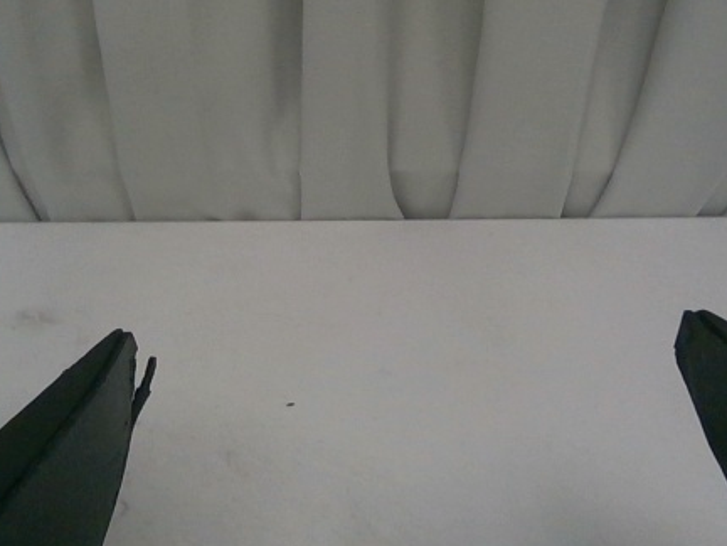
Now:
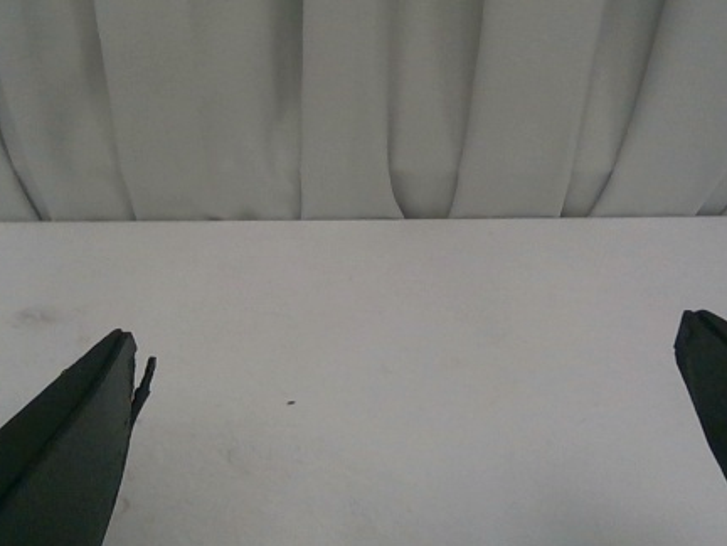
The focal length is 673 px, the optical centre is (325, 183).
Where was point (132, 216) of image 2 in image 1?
[131, 217]
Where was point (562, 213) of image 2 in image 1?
[563, 213]
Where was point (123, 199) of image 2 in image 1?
[122, 200]
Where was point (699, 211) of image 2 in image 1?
[700, 212]
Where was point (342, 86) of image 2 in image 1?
[342, 87]
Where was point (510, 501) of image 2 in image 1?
[510, 503]
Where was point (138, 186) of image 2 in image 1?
[138, 187]
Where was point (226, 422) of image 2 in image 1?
[225, 424]
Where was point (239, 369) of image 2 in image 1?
[239, 371]
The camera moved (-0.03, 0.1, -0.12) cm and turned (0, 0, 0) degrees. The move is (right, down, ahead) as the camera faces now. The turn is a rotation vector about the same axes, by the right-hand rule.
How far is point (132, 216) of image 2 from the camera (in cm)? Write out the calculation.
Match in image 1: (131, 217)
Lens distortion: small
With the camera's turn undone = (131, 217) rotated by (0, 0, 0) degrees = (131, 217)
Disparity in x = 131 − 132 = -1 px, too small to triangulate
Estimated depth ≈ 58.2 cm
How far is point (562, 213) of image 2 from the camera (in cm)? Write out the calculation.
Match in image 1: (563, 213)
Lens distortion: small
With the camera's turn undone = (563, 213) rotated by (0, 0, 0) degrees = (563, 213)
Disparity in x = 563 − 562 = 1 px, too small to triangulate
Estimated depth ≈ 58.0 cm
